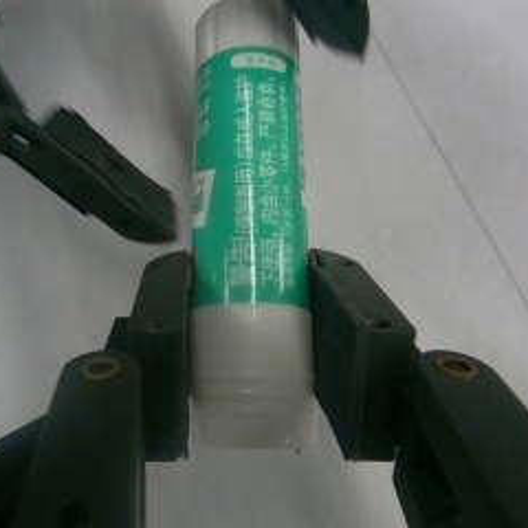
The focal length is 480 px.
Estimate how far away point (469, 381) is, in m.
0.064
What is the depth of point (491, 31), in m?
0.157
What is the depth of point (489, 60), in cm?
15.4
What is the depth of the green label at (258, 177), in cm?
8.6
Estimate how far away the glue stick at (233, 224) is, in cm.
8.1
